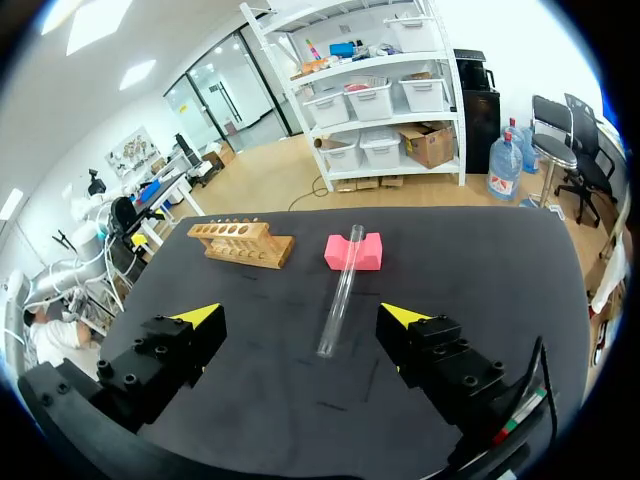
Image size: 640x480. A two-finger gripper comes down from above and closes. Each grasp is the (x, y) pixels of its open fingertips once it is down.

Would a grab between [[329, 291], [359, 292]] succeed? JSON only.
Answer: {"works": true}

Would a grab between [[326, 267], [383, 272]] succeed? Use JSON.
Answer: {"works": true}

